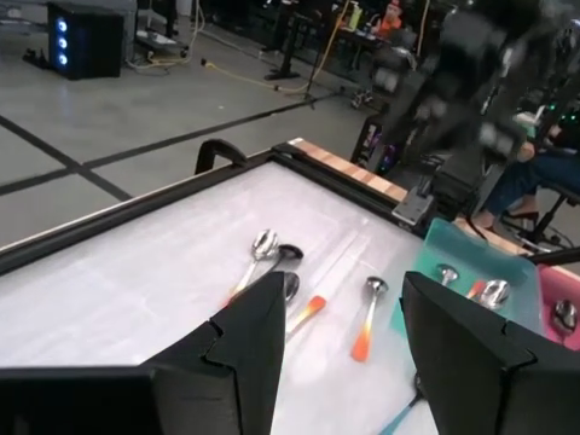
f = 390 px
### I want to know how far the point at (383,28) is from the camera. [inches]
153.7 in

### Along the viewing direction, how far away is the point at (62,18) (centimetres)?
285.3 cm

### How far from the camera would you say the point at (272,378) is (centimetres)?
8.5 cm

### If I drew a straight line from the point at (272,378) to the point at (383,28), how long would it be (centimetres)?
438.8 cm

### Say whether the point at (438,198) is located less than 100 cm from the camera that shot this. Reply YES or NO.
YES

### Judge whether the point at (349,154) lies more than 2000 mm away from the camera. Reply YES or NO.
YES

